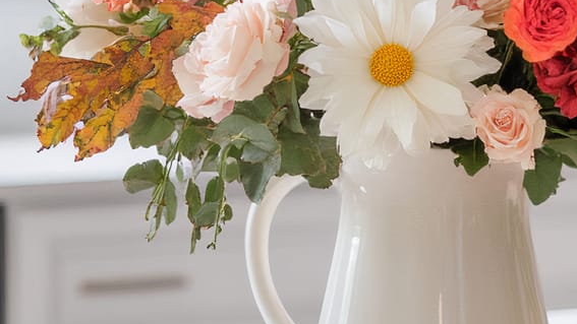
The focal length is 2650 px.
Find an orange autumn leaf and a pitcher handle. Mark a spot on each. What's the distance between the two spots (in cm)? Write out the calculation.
Orange autumn leaf: pixel (111, 83), depth ≈ 153.9 cm
Pitcher handle: pixel (265, 270), depth ≈ 165.7 cm
Offset across the image ≈ 14.5 cm
Depth offset = 165.7 - 153.9 = 11.8 cm
Straight-line distance = sqrt(offset across the image^2 + depth offset^2) = sqrt(14.5^2 + 11.8^2) = 18.7 cm
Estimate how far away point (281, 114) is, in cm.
152.5
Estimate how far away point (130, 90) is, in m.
1.541
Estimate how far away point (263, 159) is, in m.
1.526
